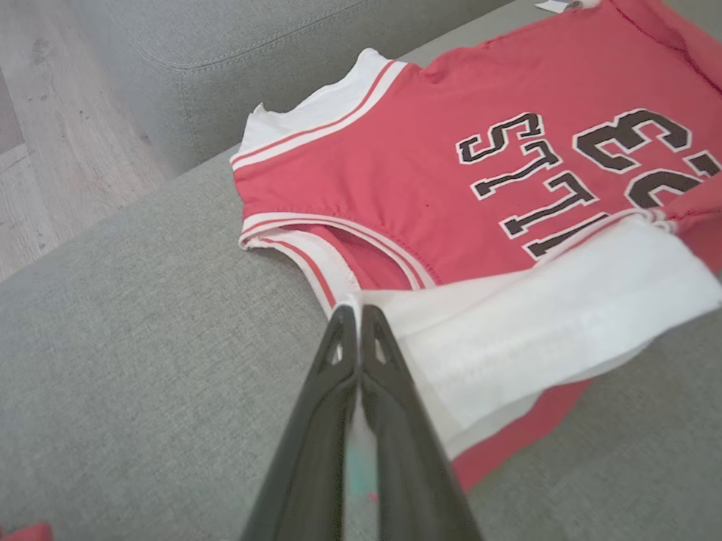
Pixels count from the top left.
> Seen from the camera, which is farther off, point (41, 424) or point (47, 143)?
point (47, 143)
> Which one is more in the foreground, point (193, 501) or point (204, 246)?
point (193, 501)
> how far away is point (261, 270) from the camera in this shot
8 inches
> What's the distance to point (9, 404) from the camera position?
7 inches
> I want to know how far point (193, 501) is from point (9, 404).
5 inches
